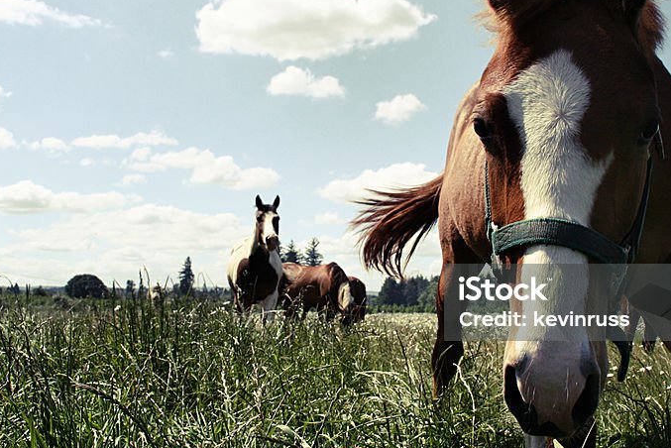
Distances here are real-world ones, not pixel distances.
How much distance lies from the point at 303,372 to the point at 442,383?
885mm

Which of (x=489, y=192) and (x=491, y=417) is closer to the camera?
(x=489, y=192)

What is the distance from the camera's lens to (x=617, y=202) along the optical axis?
194cm

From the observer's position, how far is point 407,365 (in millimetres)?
3719

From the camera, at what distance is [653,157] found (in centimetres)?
233

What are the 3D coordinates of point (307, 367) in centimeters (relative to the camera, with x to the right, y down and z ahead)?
(-18, 94, 411)

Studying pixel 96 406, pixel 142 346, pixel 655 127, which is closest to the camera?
pixel 655 127

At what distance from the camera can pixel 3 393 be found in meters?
2.75

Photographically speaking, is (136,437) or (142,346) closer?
(136,437)

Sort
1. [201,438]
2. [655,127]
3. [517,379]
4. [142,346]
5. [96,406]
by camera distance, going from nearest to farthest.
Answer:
[517,379], [655,127], [201,438], [96,406], [142,346]

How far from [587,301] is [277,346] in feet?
10.4

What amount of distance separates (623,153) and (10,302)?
15.8ft

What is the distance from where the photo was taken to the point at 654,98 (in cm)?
204

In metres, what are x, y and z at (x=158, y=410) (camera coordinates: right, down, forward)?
(-0.77, 0.81, 2.72)

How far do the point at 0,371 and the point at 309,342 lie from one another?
246 cm

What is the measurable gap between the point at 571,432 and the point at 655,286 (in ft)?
4.81

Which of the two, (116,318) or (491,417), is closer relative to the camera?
(491,417)

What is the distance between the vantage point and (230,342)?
174 inches

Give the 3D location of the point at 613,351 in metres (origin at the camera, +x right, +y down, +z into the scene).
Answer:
(2.94, 1.34, 6.54)

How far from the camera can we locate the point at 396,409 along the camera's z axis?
2.91 metres

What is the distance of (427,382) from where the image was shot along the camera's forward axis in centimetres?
377

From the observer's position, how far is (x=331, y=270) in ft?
52.5

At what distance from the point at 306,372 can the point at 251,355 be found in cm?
53
